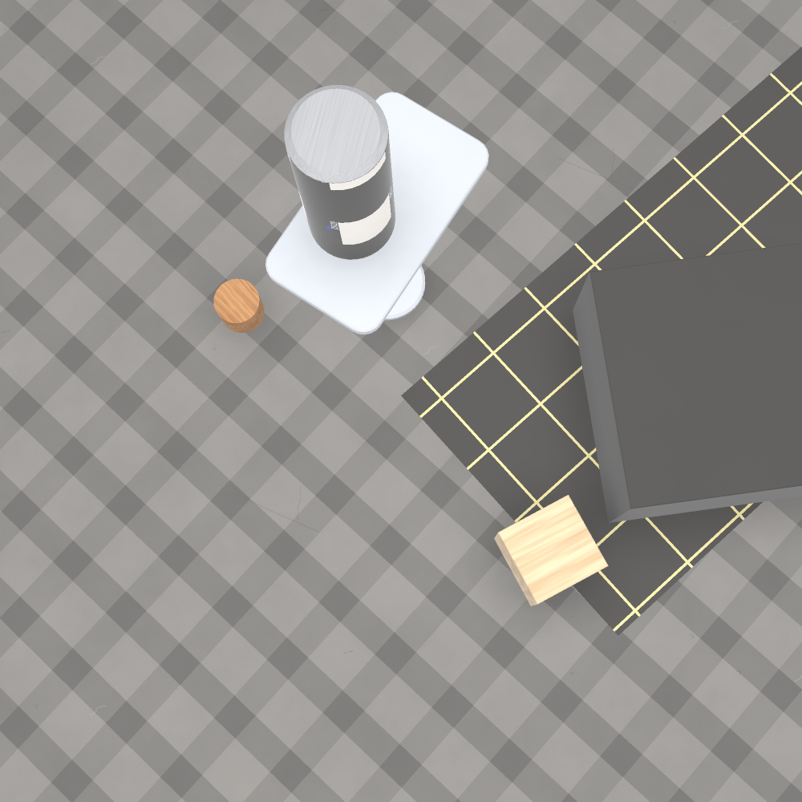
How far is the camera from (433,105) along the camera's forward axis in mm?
919

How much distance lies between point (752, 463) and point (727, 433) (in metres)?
0.025

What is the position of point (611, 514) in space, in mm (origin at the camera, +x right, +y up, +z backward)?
(147, -79, -835)

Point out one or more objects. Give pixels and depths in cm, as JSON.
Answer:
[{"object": "can", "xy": [342, 169], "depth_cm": 59.9}]

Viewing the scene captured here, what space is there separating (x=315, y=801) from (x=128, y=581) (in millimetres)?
202

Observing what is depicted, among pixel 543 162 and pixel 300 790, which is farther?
pixel 543 162

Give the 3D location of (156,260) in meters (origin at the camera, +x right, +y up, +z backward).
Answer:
(-0.184, 0.106, -0.901)

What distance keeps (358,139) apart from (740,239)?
400 millimetres

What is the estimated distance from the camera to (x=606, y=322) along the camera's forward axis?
0.783 metres

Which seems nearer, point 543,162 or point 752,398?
point 752,398

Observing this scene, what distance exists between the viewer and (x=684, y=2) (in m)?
0.931

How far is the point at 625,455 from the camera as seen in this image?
2.512 ft

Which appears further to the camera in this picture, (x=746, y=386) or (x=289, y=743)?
(x=289, y=743)

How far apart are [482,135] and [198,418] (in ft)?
0.997

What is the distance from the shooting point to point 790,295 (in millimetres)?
783

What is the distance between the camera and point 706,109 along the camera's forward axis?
0.913 metres

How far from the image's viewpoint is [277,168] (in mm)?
912

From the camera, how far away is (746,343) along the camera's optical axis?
77.8cm
